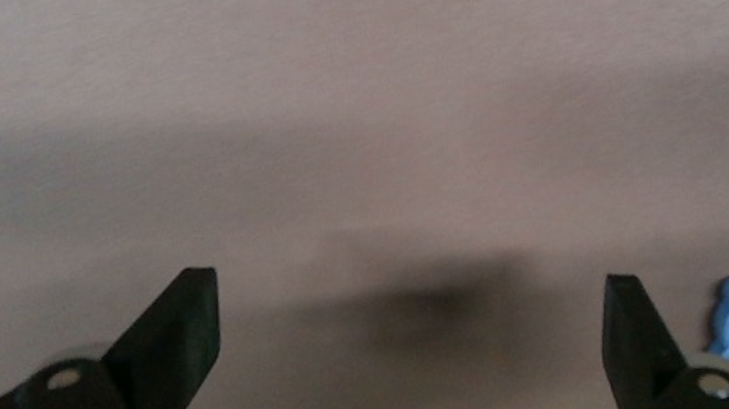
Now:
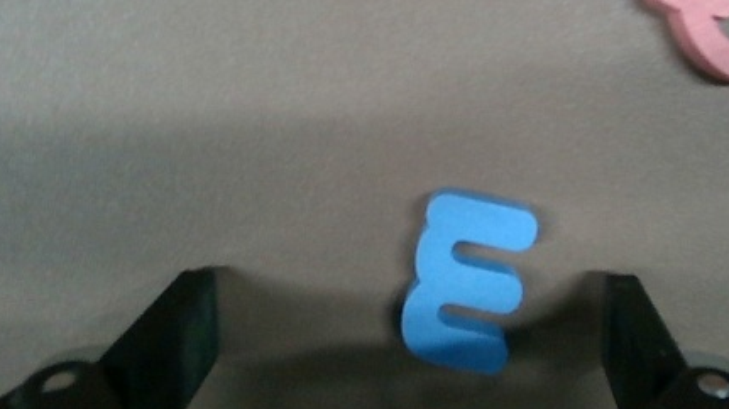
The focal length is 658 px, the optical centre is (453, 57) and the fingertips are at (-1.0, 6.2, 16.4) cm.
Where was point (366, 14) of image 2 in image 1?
[673, 141]
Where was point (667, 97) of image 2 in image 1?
out of view
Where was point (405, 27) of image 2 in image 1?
[703, 151]
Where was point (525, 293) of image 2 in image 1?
out of view
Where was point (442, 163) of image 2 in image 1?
out of view
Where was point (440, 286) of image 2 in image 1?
out of view
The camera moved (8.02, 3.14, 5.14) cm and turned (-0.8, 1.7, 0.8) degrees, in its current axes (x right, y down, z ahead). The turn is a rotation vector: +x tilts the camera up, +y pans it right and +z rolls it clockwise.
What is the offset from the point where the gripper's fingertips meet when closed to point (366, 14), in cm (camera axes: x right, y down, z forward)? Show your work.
In image 1: (673, 141)
Lens distortion: small
Without the rotation = (673, 141) rotated by (0.8, -1.7, -0.8) degrees = (652, 128)
Parallax in x = 652 - 366 = 286 px
Pixels from centre = 652 - 453 = 199 px
Depth = (focal length * move right - pixels from centre * move ahead) / parallax = (658 * 8.02 - 199 * 5.14) / 286 = (5277.16 - 1022.86) / 286 = 4254.3 / 286 = 14.9 cm
Right of the camera = (x - centre x) * depth / focal length = (366 - 453) * 14.9 / 658 = -2.0 cm
Down from the camera = (y - centre y) * depth / focal length = (14 - 57) * 14.9 / 658 = -1.0 cm
Offset = (right, down, depth) - fingertips = (-2.0, -1.0, 14.9) - (-1.0, 6.2, 16.4) = (-1.0, -7.2, -1.5) cm
If I closed now, would that point be between the fingertips? no
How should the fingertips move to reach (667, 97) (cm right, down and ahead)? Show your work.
In image 1: out of view, so can't triangulate
Depth ~ 14.7 cm
Right of the camera = (x - centre x) * depth / focal length = (667 - 453) * 14.7 / 658 = 4.8 cm
Down from the camera = (y - centre y) * depth / focal length = (97 - 57) * 14.7 / 658 = 0.9 cm
Offset = (right, down, depth) - fingertips = (4.8, 0.9, 14.7) - (-1.0, 6.2, 16.4) = (5.8, -5.3, -1.7) cm
If I closed now, would that point be between the fingertips? no
